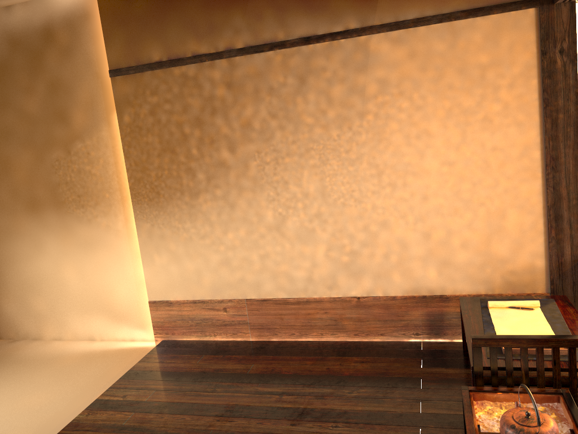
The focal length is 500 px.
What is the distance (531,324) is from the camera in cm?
263

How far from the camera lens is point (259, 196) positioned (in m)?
3.46

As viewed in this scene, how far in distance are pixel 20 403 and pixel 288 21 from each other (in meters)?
3.01

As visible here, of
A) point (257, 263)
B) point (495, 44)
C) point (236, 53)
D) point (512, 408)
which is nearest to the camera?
point (512, 408)

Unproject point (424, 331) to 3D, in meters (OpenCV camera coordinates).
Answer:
(0.90, 0.85, 3.32)

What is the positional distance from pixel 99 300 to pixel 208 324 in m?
0.98

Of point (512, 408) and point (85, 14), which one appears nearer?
point (512, 408)

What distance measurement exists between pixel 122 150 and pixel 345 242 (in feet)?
5.76

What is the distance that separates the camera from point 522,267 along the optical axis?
309 centimetres

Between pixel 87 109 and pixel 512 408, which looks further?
pixel 87 109

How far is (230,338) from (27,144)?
219 centimetres

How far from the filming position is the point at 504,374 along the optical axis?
2815 millimetres

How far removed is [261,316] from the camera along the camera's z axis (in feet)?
11.9

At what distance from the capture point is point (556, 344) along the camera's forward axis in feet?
6.97

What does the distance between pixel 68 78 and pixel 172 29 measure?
3.13ft

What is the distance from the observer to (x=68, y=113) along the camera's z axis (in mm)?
3796

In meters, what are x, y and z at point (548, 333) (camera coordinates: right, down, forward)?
(1.30, 0.66, 2.50)

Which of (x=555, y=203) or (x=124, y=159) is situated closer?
(x=555, y=203)

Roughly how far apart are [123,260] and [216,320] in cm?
89

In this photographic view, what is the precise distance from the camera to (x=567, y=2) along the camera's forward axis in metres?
2.76

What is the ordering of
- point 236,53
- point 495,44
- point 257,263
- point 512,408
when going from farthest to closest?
1. point 257,263
2. point 236,53
3. point 495,44
4. point 512,408

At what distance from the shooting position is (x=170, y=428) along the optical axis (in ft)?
8.80

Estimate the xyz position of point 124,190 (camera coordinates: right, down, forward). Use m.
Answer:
(-1.25, -0.09, 3.80)
